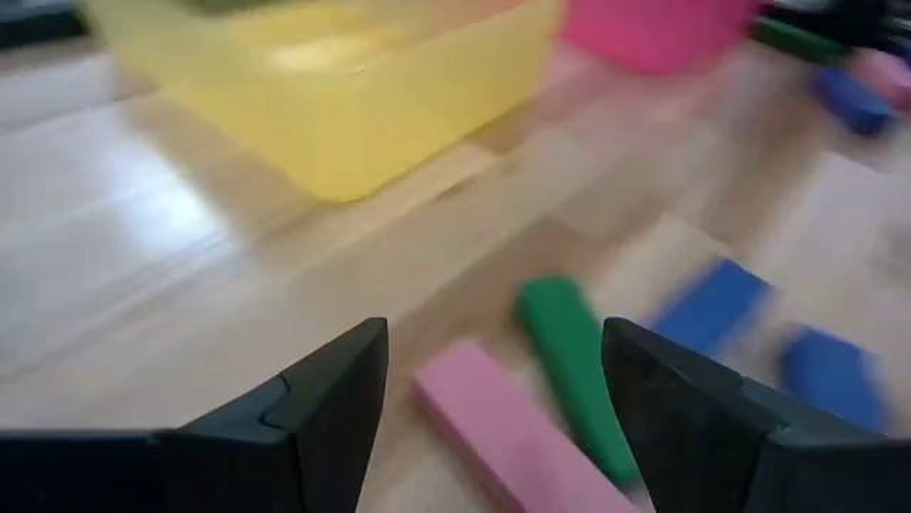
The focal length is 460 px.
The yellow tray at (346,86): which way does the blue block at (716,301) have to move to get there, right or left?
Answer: left
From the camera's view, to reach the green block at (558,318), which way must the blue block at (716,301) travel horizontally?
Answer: left
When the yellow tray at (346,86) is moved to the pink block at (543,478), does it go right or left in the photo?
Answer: right
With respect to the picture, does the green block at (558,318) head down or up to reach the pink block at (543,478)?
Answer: down
